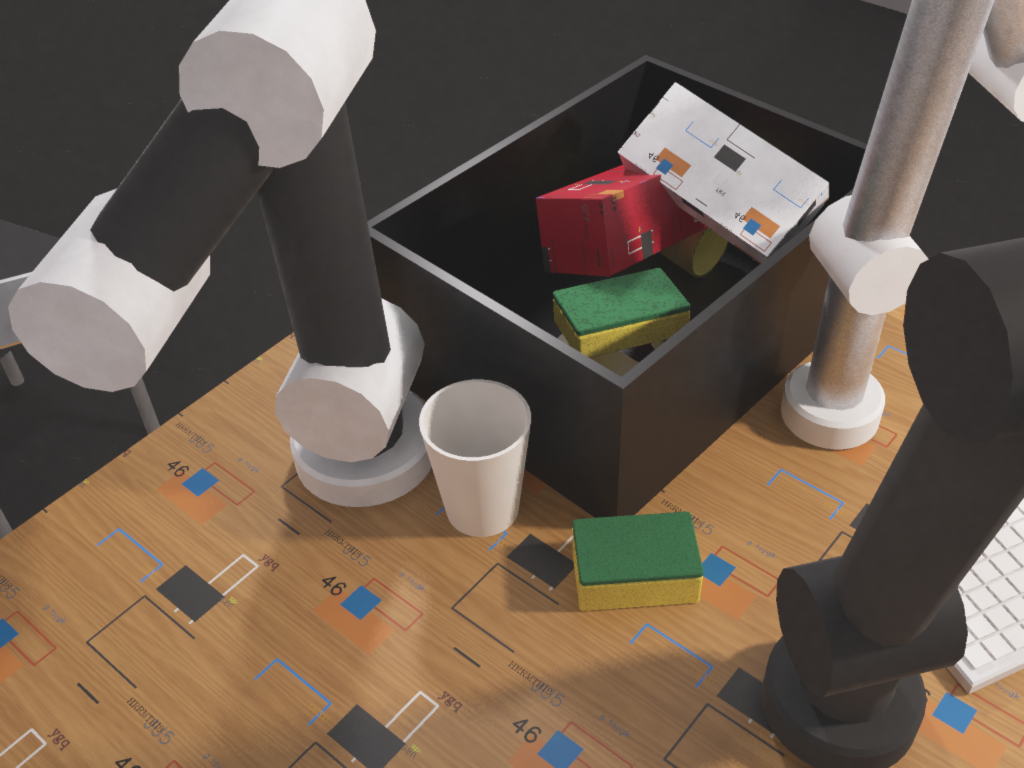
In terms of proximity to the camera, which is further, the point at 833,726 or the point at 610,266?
the point at 610,266

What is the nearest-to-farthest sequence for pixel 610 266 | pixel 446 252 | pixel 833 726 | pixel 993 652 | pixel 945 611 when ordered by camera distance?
pixel 945 611, pixel 833 726, pixel 993 652, pixel 610 266, pixel 446 252

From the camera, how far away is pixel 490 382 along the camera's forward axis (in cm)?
91.6

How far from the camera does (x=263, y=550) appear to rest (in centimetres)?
94.1

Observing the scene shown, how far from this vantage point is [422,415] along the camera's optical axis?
2.926 feet

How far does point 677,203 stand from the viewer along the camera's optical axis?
1040 millimetres

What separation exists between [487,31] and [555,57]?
27.6 cm

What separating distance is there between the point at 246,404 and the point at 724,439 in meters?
0.449

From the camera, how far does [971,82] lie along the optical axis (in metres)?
3.212

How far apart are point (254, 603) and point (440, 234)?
0.378 metres

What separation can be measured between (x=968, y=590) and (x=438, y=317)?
47.9cm

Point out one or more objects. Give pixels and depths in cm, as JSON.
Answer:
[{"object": "cup", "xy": [477, 432], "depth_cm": 95.0}]

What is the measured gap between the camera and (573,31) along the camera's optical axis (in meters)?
3.511

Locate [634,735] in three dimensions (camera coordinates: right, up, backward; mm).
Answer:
(89, -254, -811)

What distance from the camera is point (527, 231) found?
1.154m

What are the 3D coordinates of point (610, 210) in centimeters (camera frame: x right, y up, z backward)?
(8.4, 14.9, -95.9)

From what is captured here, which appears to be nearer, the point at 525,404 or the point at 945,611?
the point at 945,611

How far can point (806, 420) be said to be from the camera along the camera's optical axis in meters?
0.987
